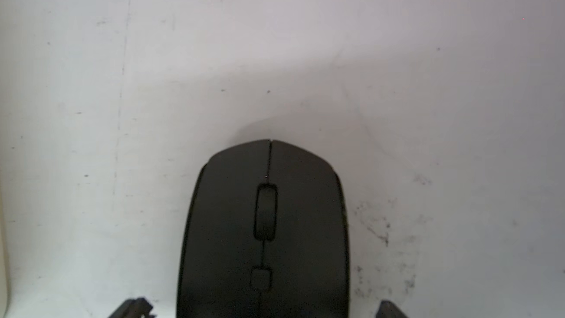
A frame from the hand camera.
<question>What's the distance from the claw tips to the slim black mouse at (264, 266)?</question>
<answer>0.7 in</answer>
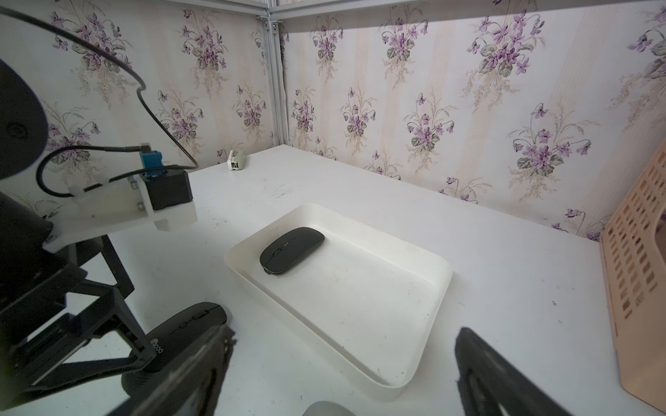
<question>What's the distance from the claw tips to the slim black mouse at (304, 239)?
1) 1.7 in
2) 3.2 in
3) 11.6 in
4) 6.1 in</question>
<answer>3) 11.6 in</answer>
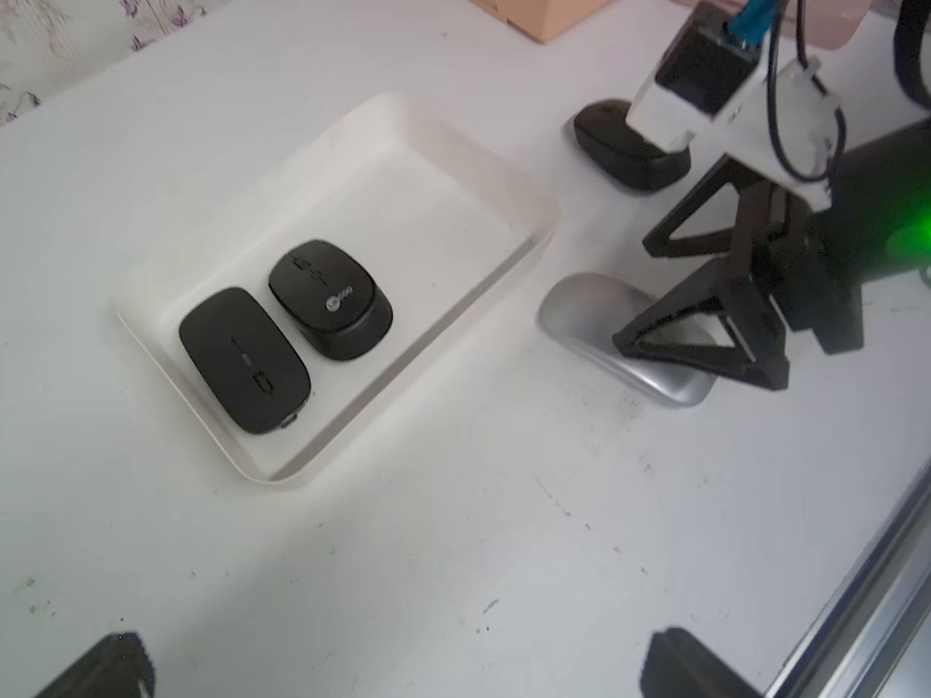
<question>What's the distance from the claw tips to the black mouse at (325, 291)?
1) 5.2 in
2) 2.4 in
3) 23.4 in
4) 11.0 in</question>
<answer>4) 11.0 in</answer>
